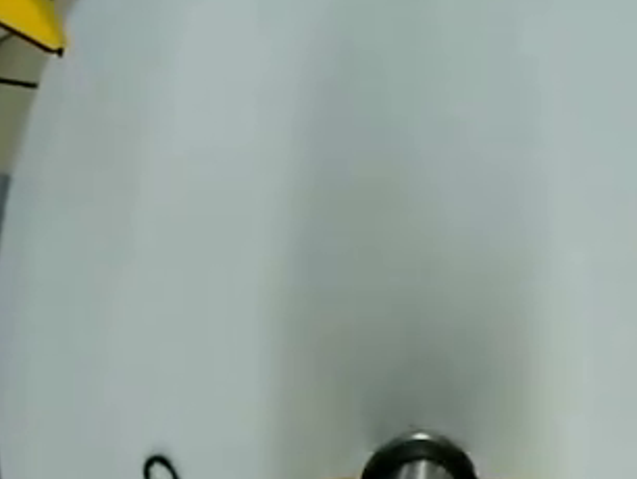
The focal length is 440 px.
The camera sees point [602, 394] at a depth of 11.5 centimeters.
Point [467, 21] has a depth from the camera of 16.2 centimeters.
From the viewpoint of this photo, point [117, 71] is 20.6 centimeters away.
The depth of point [431, 119] is 15.4 centimeters.
The distance between the camera and point [569, 384] comes out to 11.9 centimeters.
The distance between the lens and point [107, 192] is 18.5 centimeters.
